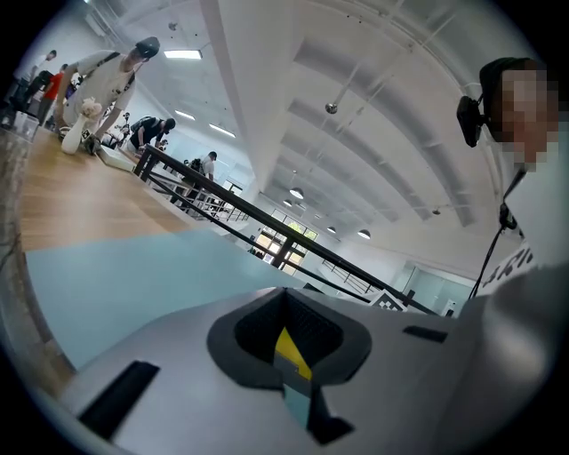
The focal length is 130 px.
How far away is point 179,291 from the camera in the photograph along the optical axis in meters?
0.243

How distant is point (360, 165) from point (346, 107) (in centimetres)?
178.4

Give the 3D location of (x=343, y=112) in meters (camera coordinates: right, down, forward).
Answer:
(1.260, -2.456, 2.241)

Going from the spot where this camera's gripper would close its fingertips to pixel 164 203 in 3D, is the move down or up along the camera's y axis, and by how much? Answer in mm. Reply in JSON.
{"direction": "up", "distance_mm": 190}

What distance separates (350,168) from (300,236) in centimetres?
379.2

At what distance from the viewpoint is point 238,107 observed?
1.561m

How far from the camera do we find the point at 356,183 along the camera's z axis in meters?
4.111

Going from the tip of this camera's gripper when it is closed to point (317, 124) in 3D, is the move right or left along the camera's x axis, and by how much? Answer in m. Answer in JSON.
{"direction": "right", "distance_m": 0.835}

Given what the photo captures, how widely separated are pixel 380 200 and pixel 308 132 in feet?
10.784

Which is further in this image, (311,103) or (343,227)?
(343,227)

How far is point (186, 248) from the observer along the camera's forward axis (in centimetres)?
43.1

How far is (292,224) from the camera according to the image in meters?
6.870

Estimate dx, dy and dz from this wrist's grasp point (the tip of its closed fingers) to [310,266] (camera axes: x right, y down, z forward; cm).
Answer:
(135.9, 207.6, 680.4)

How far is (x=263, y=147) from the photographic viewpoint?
11.161 ft

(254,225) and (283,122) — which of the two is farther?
(254,225)

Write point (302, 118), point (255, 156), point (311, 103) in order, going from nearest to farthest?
point (311, 103), point (302, 118), point (255, 156)

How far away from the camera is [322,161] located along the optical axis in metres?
4.058

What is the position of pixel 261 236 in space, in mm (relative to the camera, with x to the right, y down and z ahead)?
(-1208, 552, 6910)

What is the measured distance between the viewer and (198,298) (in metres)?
0.268

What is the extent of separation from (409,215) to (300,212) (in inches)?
190.74

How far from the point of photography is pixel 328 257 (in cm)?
102.2

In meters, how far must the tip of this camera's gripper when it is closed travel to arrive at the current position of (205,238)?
0.659

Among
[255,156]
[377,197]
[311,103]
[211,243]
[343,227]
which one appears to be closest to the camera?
[211,243]

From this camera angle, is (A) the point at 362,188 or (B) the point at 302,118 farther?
(A) the point at 362,188

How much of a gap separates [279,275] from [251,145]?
10.248 feet

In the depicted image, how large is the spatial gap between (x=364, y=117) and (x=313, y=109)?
1224mm

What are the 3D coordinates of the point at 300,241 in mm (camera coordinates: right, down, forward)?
(114, 114, 1005)
